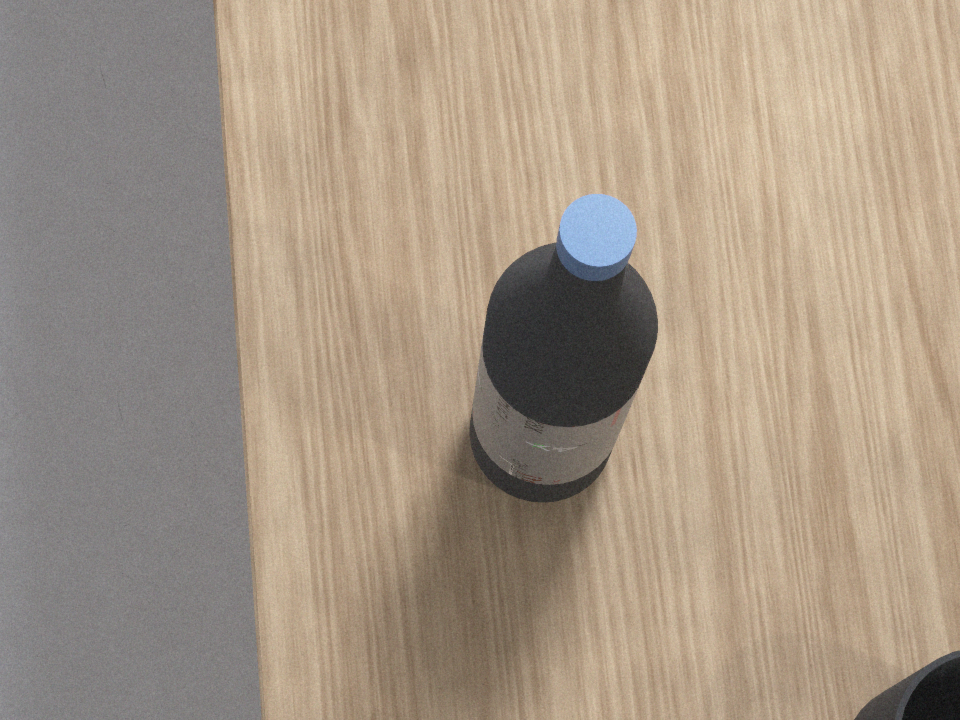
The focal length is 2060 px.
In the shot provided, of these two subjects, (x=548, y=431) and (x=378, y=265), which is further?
(x=378, y=265)

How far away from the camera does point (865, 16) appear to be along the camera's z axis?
3.826ft

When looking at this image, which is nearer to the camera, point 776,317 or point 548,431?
point 548,431

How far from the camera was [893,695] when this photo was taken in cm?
97.0

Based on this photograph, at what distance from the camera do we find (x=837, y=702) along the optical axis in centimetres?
105.1

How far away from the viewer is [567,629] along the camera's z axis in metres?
1.06

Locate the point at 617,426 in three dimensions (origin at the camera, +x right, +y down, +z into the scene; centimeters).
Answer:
(6.5, 3.2, 97.8)

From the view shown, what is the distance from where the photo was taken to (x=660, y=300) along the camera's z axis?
111.1 centimetres

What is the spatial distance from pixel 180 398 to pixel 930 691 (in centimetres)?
109.3

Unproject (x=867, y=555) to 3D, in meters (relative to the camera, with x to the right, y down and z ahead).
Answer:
(0.202, 0.102, 1.075)

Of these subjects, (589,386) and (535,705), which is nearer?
(589,386)

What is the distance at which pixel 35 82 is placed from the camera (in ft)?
6.87

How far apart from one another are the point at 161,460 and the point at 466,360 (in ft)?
3.09

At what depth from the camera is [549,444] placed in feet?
3.16

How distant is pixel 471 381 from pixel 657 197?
0.15 metres

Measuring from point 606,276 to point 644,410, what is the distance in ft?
0.96

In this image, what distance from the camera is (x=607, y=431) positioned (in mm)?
967
